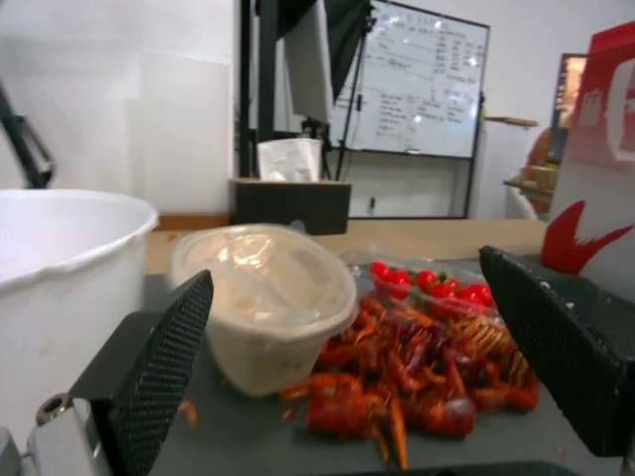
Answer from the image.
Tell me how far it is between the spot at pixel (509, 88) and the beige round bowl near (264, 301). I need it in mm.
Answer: 3566 mm
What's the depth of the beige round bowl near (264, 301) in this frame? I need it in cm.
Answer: 31.3 cm
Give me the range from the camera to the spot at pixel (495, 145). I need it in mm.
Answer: 3044 mm
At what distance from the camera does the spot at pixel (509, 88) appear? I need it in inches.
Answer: 121.6 in
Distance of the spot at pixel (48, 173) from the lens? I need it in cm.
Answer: 44.0 cm
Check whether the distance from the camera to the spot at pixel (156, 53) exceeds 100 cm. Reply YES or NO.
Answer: NO
